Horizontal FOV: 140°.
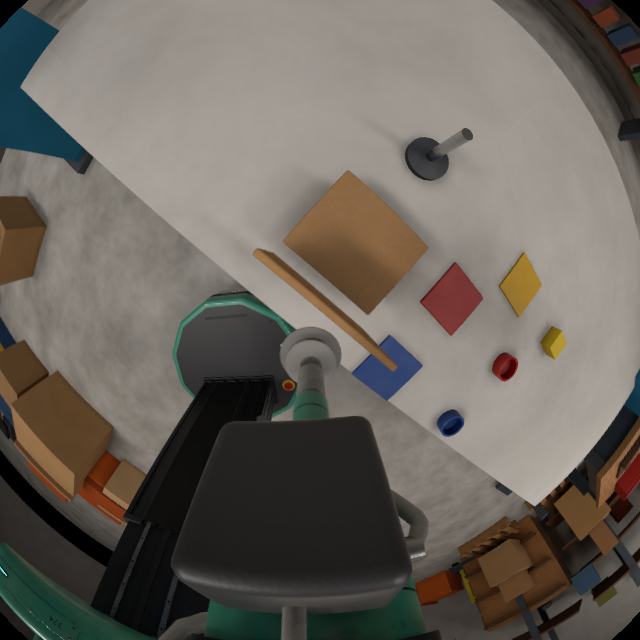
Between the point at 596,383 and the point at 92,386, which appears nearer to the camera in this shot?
the point at 596,383

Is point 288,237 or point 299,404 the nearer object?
point 299,404

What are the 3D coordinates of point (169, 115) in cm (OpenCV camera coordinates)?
(-24.6, -33.5, 28.3)

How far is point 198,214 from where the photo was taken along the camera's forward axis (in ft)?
1.11

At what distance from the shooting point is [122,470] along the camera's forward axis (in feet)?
4.42

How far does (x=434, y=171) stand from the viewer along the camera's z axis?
318 millimetres

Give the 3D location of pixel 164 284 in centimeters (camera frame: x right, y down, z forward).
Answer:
(-74.4, -17.0, 108.9)

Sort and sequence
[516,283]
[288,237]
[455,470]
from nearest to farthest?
[288,237], [516,283], [455,470]

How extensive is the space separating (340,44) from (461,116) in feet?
0.78

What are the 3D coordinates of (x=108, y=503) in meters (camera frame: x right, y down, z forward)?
(-1.611, 1.398, 1.160)

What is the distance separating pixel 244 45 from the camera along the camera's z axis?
24.9cm

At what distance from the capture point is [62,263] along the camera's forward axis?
1004 millimetres

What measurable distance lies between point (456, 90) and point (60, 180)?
1954mm

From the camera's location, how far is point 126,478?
1.32 meters

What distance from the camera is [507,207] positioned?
1.139 feet

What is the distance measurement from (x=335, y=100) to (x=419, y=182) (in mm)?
181

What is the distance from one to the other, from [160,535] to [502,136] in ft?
3.30

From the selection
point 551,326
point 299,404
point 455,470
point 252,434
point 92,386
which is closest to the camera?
point 252,434

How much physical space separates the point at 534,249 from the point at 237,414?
0.88 m

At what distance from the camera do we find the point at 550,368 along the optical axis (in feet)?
1.49

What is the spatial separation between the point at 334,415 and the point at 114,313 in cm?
133.3

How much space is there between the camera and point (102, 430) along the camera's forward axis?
4.084ft

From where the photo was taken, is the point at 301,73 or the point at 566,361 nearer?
the point at 301,73
